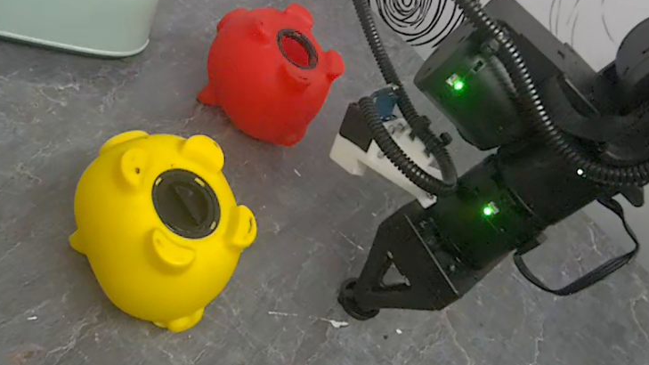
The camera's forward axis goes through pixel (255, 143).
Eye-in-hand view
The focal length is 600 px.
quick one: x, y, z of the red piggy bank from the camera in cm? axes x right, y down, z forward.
1.7, -6.5, 51.3
